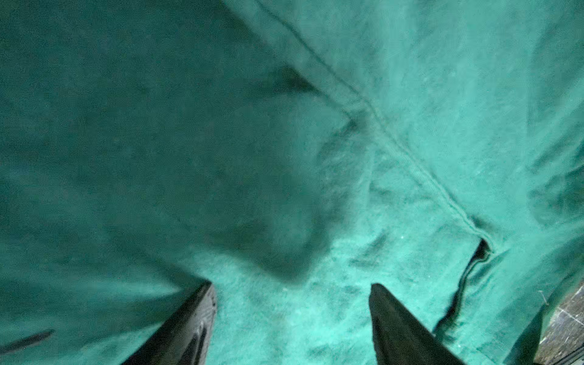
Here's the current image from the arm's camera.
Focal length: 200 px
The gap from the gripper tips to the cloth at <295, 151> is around 6.1 cm.
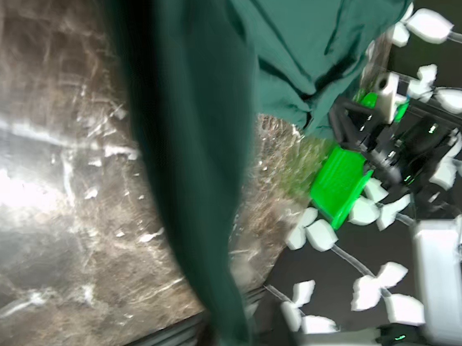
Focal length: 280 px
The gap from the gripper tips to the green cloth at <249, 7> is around 19.9 cm.
